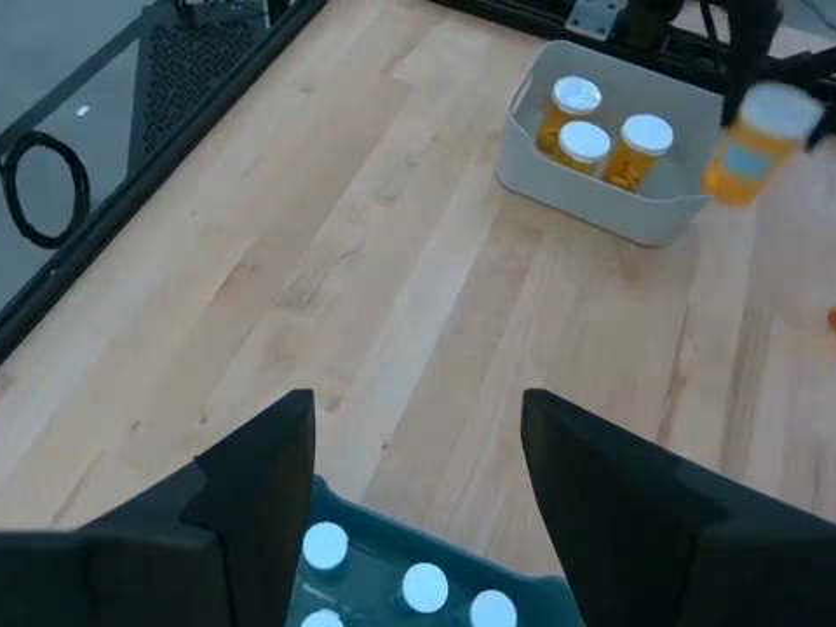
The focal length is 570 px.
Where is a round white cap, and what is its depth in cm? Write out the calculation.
Pixel: (425, 580)
Edges: (401, 587), (448, 587)
Apparent size = 448 - 401 = 47 px
Real size ≈ 2.7 cm
Distance = focal length · real size / apparent size = 570 · 2.7 / 47 = 32.7 cm
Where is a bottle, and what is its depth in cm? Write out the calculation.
Pixel: (781, 112)
Edges: (729, 128), (785, 160)
Apparent size = √((785 - 729)² + (160 - 128)²) = 64 px
Real size ≈ 3.9 cm
Distance = focal length · real size / apparent size = 570 · 3.9 / 64 = 34.7 cm
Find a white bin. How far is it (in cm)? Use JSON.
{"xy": [647, 216], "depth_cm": 49.7}
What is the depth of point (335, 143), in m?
0.574
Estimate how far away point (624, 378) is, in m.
0.462
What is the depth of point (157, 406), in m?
0.430
